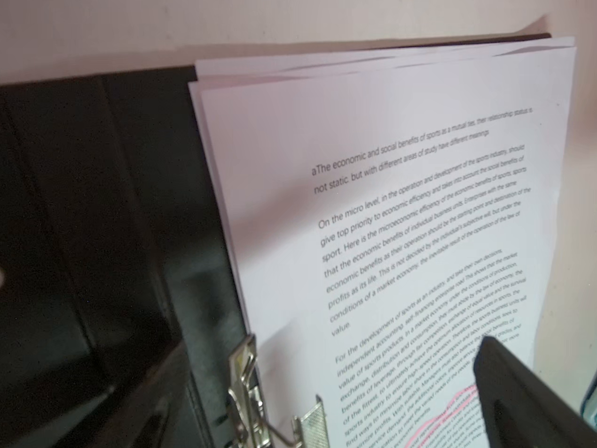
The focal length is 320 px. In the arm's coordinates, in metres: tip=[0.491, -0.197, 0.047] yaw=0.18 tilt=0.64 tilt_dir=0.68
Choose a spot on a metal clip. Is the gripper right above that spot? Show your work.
Metal clip: at (246, 412)
Going straight down, the gripper lands at: (280, 315)
Offset right in the image ≈ -0.015 m
Offset up in the image ≈ -0.032 m
Image right, in the arm's axes = (cos(yaw), sin(yaw)) = (cos(0.18), sin(0.18)) = (0.984, 0.179)
Image up, in the arm's axes = (-sin(yaw), cos(yaw)) = (-0.179, 0.984)
Move = offset right * image right + offset up * image up = -0.015 * (0.984, 0.179) + (-0.032) * (-0.179, 0.984) = (-0.009, -0.034) m
Target = tip + move = (0.491, -0.197) + (-0.009, -0.034) = (0.482, -0.231) m
Length of the move = sqrt((-0.009)^2 + (-0.034)^2) = 0.035 m
Lined up (within 0.02 m)? 0.035 >= 0.02, so no
